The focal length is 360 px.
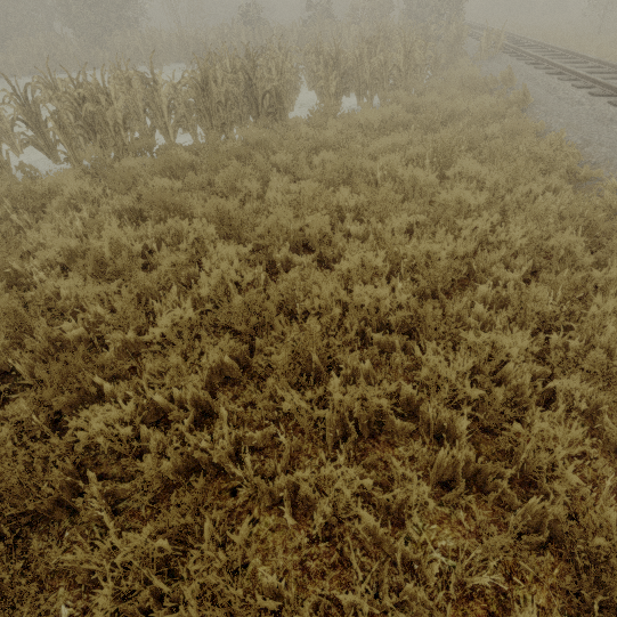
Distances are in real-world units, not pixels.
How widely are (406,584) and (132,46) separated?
2688cm

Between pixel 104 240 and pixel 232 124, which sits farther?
pixel 232 124

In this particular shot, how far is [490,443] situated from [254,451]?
1990mm

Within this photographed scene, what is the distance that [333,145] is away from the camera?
853 cm

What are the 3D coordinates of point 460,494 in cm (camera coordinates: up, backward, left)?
(-134, -258, -110)

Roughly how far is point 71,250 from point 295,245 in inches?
128

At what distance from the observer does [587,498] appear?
2550 mm

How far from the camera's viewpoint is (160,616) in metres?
2.19

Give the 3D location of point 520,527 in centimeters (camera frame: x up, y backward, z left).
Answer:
(-140, -228, -137)

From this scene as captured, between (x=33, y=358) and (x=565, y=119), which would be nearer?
(x=33, y=358)

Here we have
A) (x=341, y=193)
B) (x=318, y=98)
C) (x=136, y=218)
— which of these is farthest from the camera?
(x=318, y=98)

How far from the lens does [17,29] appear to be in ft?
76.5

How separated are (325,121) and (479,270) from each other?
21.4 feet

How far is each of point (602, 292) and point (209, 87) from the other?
9.41 m

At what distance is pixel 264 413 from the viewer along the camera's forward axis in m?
3.24

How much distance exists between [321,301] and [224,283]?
1577 mm

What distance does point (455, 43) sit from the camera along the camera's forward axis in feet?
49.1

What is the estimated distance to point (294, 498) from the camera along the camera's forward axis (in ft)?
9.22

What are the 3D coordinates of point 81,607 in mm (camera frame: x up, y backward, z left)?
(-1908, -2444, 1440)

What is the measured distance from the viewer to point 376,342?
12.4ft

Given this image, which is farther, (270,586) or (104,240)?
(104,240)

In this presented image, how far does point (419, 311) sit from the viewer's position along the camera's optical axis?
12.3ft

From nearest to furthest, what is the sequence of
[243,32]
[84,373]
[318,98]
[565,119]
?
[84,373] → [565,119] → [318,98] → [243,32]
